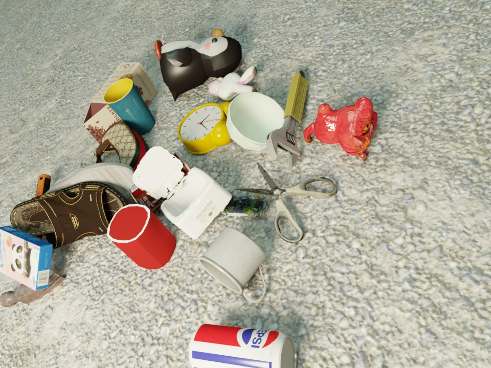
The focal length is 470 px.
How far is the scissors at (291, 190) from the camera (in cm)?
77.6
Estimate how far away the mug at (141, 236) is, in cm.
84.8
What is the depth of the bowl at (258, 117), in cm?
88.9
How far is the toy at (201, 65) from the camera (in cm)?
108.1
